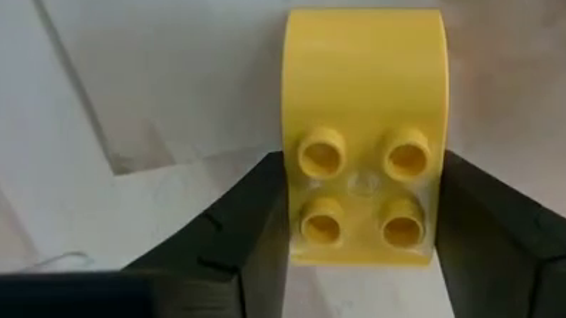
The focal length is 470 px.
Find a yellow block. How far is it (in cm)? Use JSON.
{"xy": [364, 79], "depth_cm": 8.9}
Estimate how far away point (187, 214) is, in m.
0.12
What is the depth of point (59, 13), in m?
0.10
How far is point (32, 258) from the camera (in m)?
0.13
